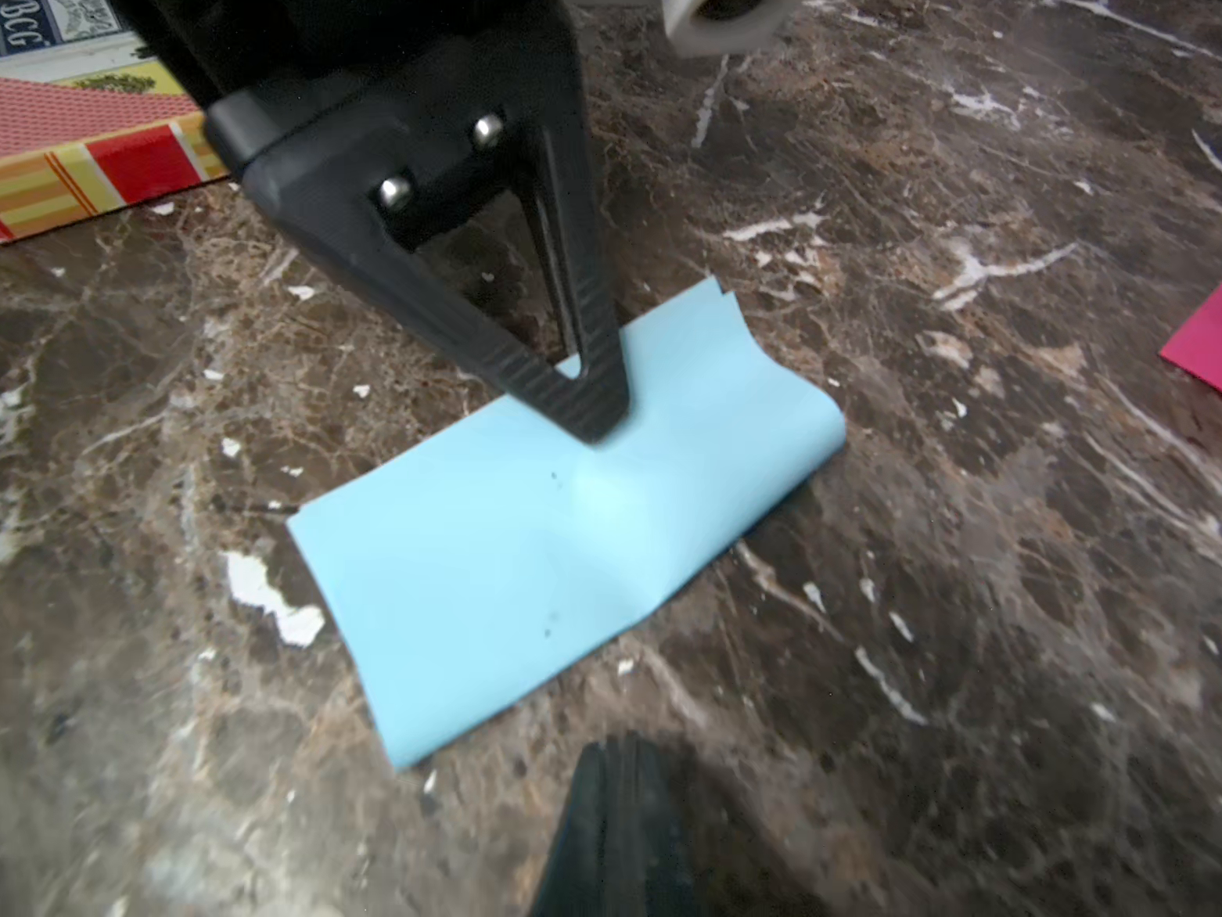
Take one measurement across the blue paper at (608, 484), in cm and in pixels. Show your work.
True size ≈ 12.6 cm
Endpoints: (346, 642), (793, 374)
Size in pixels = sqrt((793 - 346)^2 + (642 - 374)^2) = 521 px
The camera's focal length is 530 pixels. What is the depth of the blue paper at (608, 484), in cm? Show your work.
Depth = focal length * true size / size in pixels = 530 * 12.6 / 521 = 12.8 cm
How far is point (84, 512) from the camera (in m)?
0.12
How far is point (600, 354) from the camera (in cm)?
12.2
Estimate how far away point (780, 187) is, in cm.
20.4
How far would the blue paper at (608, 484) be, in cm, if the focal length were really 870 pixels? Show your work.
Depth = focal length * true size / size in pixels = 870 * 12.6 / 521 = 21.0 cm
